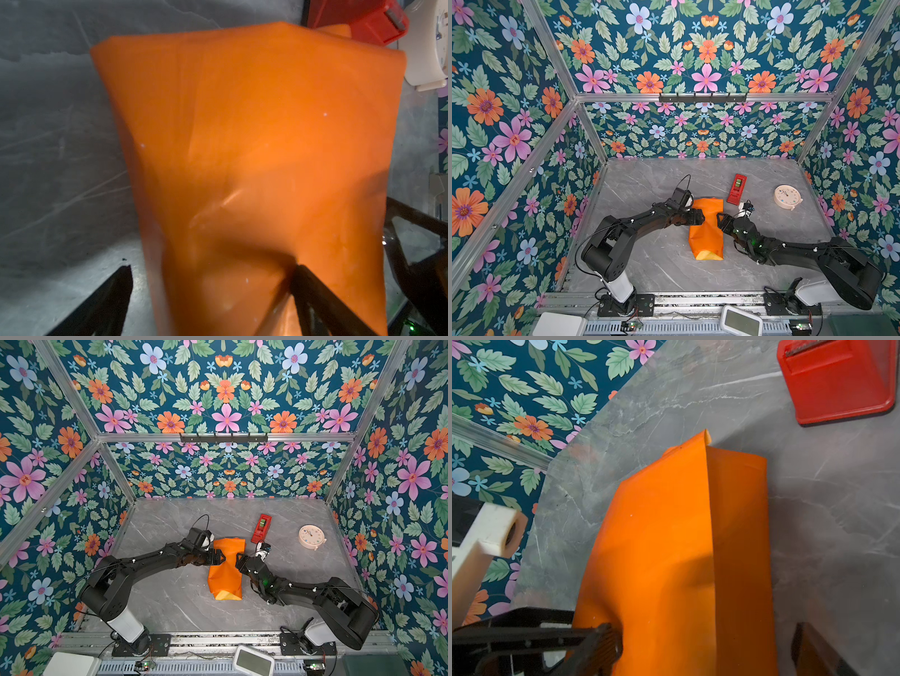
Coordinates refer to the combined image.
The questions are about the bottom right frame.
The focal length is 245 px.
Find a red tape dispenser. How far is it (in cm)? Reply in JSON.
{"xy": [835, 378], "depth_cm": 14.4}
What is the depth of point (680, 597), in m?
0.128
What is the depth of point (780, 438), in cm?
20.6
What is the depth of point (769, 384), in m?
0.236
